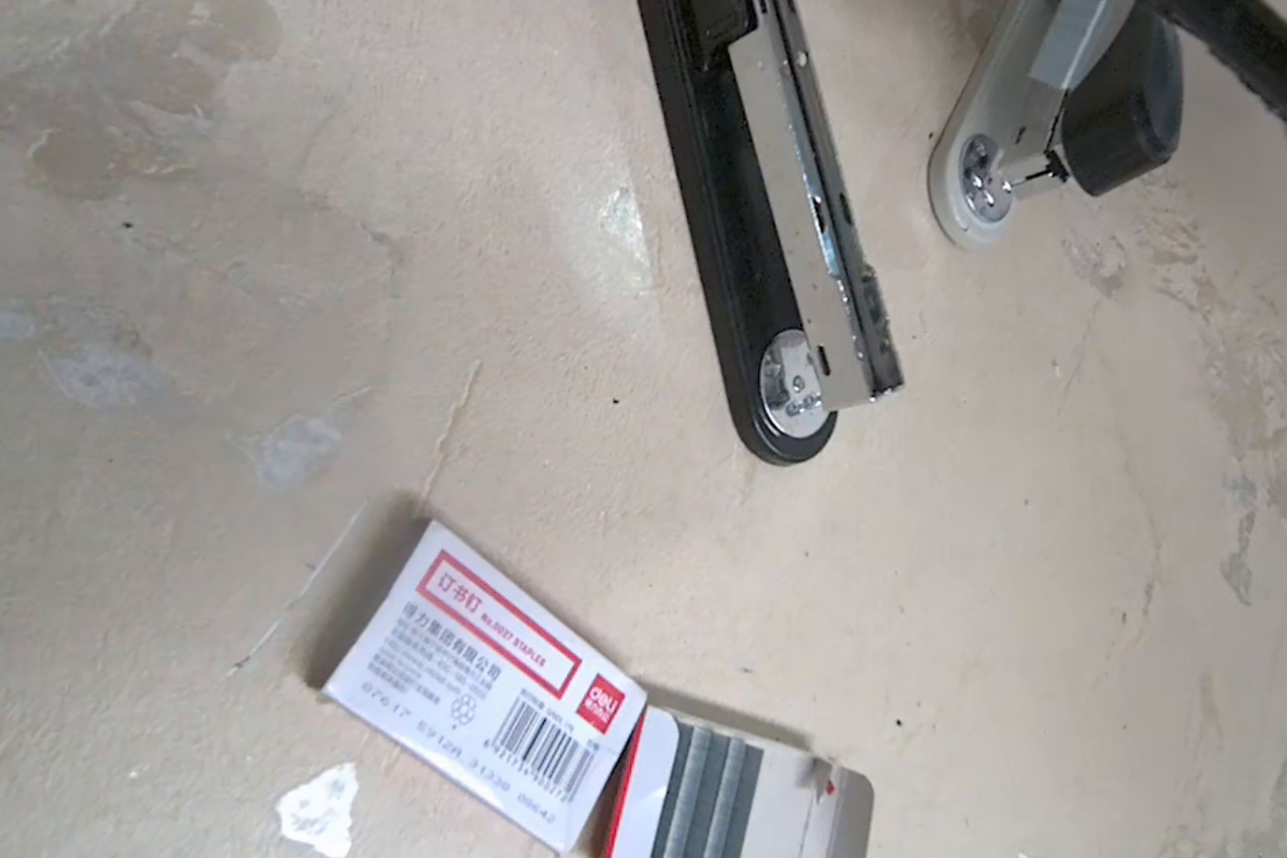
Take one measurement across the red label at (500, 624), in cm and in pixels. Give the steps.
Actual size ≈ 4.1 cm
Endpoints: (431, 570), (571, 681)
Size in pixels = √((571 − 431)² + (681 − 570)²) = 179 px
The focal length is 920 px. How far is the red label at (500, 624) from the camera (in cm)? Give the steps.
Distance from the camera = focal length × actual size / size in pixels = 920 × 4.1 / 179 = 21.1 cm
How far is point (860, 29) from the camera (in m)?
0.30
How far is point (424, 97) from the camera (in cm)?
21.1
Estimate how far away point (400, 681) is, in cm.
18.9
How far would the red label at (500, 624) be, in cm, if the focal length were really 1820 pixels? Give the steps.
Distance from the camera = focal length × actual size / size in pixels = 1820 × 4.1 / 179 = 41.7 cm
